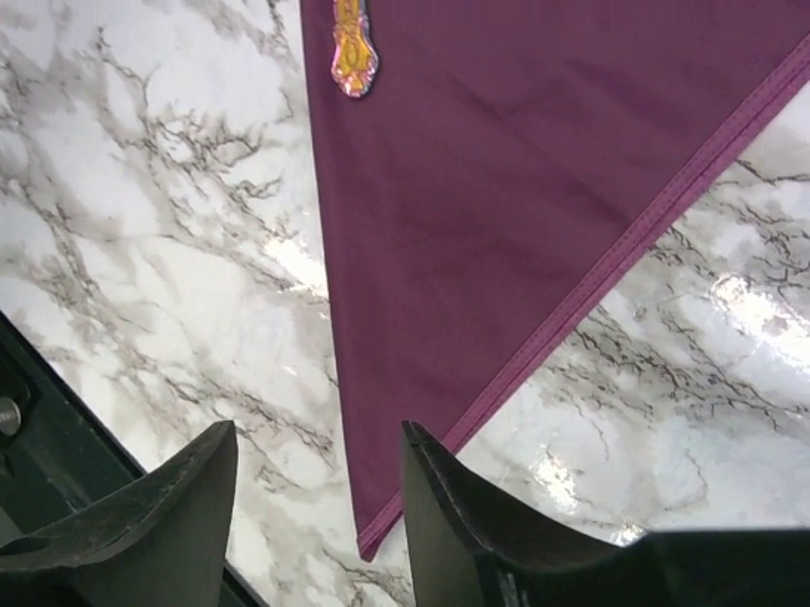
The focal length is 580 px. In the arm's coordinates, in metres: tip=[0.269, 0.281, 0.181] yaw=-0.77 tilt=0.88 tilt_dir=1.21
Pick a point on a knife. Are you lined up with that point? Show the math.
Knife: at (353, 45)
Where the gripper would land if it went straight down: (465, 371)
Error right in the image ~ -0.058 m
Error up in the image ~ 0.168 m
Image right, in the arm's axes = (cos(yaw), sin(yaw)) = (cos(-0.77), sin(-0.77)) = (0.718, -0.696)
Image up, in the arm's axes = (-sin(yaw), cos(yaw)) = (0.696, 0.718)
Move = error right * image right + error up * image up = -0.058 * (0.718, -0.696) + 0.168 * (0.696, 0.718) = (0.075, 0.161) m
New position = tip + move = (0.269, 0.281) + (0.075, 0.161) = (0.344, 0.442) m
Distance to move = sqrt(0.075**2 + 0.161**2) = 0.178 m
Lined up (within 0.02 m)? 0.178 >= 0.02, so no
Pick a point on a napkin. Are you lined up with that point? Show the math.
Napkin: at (514, 193)
Where the gripper would land if it went straight down: (465, 371)
Error right in the image ~ 0.023 m
Error up in the image ~ 0.086 m
Image right, in the arm's axes = (cos(yaw), sin(yaw)) = (cos(-0.77), sin(-0.77)) = (0.718, -0.696)
Image up, in the arm's axes = (-sin(yaw), cos(yaw)) = (0.696, 0.718)
Move = error right * image right + error up * image up = 0.023 * (0.718, -0.696) + 0.086 * (0.696, 0.718) = (0.076, 0.046) m
New position = tip + move = (0.269, 0.281) + (0.076, 0.046) = (0.345, 0.327) m
Distance to move = sqrt(0.076**2 + 0.046**2) = 0.089 m
Lined up (within 0.02 m)? 0.089 >= 0.02, so no
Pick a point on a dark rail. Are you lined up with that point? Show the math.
Dark rail: at (85, 453)
Where the gripper would land if it went straight down: (465, 371)
Error right in the image ~ -0.284 m
Error up in the image ~ -0.072 m
Image right, in the arm's axes = (cos(yaw), sin(yaw)) = (cos(-0.77), sin(-0.77)) = (0.718, -0.696)
Image up, in the arm's axes = (-sin(yaw), cos(yaw)) = (0.696, 0.718)
Move = error right * image right + error up * image up = -0.284 * (0.718, -0.696) + (-0.072) * (0.696, 0.718) = (-0.254, 0.146) m
New position = tip + move = (0.269, 0.281) + (-0.254, 0.146) = (0.015, 0.427) m
Distance to move = sqrt((-0.254)**2 + 0.146**2) = 0.293 m
Lined up (within 0.02 m)? 0.293 >= 0.02, so no
